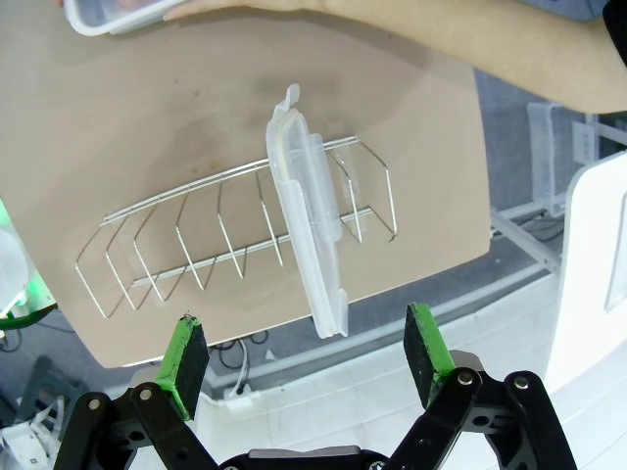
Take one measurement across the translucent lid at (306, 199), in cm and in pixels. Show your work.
Physical size: about 17.8 cm
Edges: (284, 101), (337, 332)
Size in the image = sqrt((337 - 284)^2 + (332 - 101)^2) = 237 px
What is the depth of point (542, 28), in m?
0.195
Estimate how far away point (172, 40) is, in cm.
29.7
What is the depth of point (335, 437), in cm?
127.3
